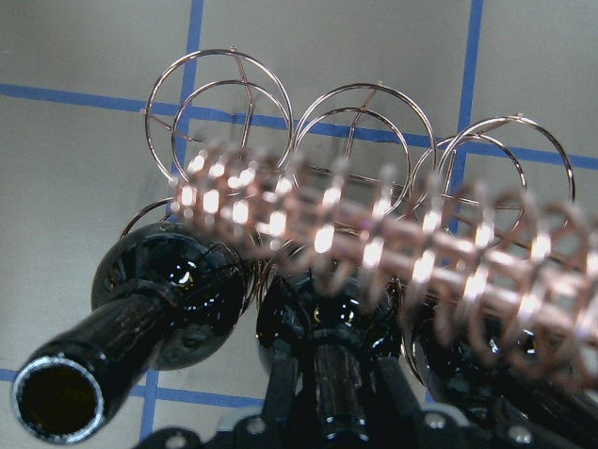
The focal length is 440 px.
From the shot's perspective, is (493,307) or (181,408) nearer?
(493,307)

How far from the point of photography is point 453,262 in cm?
14.9

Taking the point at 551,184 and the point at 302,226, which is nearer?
the point at 302,226

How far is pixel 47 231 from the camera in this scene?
1.199 feet

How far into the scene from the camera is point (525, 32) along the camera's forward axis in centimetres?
36.4

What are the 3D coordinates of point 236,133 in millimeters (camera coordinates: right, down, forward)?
(-52, -76, 364)

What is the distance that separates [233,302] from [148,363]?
0.07 meters

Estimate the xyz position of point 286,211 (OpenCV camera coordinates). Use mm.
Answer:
(-4, -5, 157)

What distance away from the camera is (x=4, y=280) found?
1.201ft

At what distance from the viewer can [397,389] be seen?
0.418 feet

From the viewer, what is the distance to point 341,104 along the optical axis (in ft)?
1.19

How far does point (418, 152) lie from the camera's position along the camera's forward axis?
0.36 m

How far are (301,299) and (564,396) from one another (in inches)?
4.18

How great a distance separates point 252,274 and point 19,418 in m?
0.15

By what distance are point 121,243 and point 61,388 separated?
3.93 inches

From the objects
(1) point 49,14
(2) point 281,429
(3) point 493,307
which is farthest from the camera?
(1) point 49,14

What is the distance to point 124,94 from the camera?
363 millimetres

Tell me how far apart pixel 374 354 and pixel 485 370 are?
5.9 cm

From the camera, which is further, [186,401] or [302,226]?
[186,401]

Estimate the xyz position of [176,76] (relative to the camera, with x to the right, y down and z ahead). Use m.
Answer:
(-0.102, -0.123, 0.363)

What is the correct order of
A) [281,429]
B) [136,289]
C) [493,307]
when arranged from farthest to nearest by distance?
[136,289]
[493,307]
[281,429]

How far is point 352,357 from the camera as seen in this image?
0.15 meters

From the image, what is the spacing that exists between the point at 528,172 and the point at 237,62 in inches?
10.27
